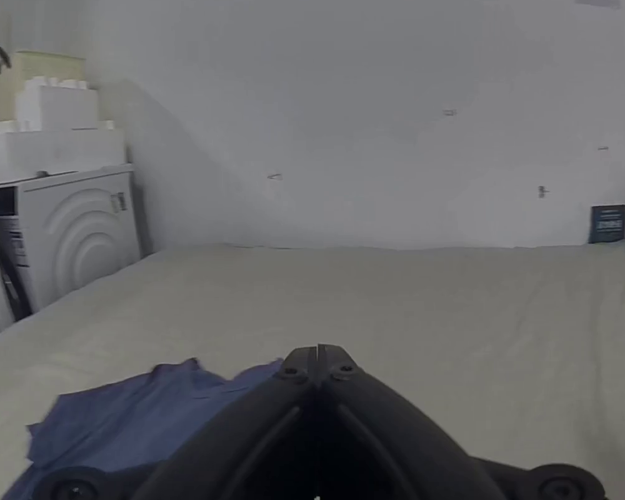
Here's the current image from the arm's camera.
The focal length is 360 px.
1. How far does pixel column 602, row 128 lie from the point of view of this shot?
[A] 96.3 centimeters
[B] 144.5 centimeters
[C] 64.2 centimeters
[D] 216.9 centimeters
A
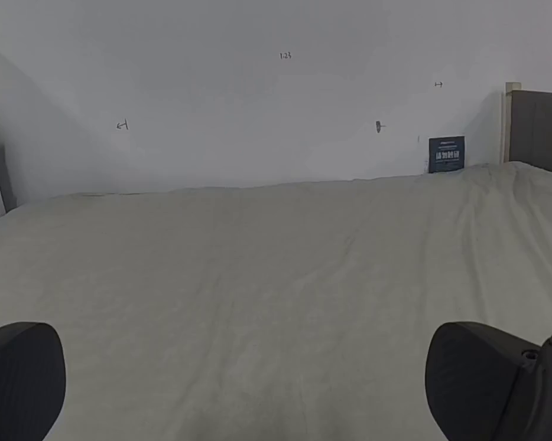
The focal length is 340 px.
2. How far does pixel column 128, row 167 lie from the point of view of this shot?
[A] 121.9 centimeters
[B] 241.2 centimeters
A
